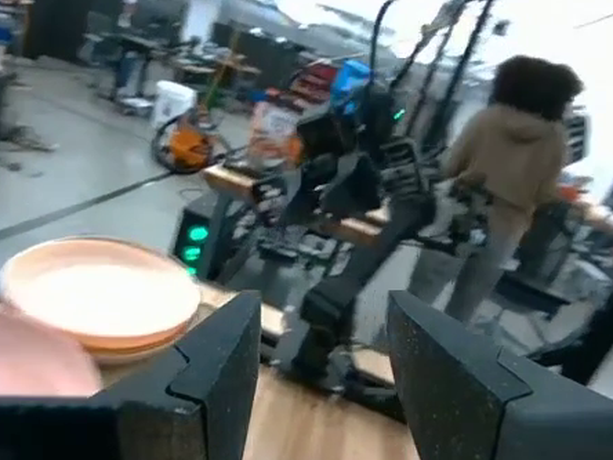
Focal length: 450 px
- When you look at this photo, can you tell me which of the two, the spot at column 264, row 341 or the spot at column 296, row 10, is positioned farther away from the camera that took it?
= spot at column 296, row 10
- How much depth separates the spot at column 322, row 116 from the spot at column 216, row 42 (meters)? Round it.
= 4.5
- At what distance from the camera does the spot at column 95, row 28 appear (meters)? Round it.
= 5.0
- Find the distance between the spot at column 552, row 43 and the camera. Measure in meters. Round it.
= 4.6
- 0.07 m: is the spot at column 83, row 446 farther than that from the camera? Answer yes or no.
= No.
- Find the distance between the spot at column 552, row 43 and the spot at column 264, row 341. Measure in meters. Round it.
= 5.0
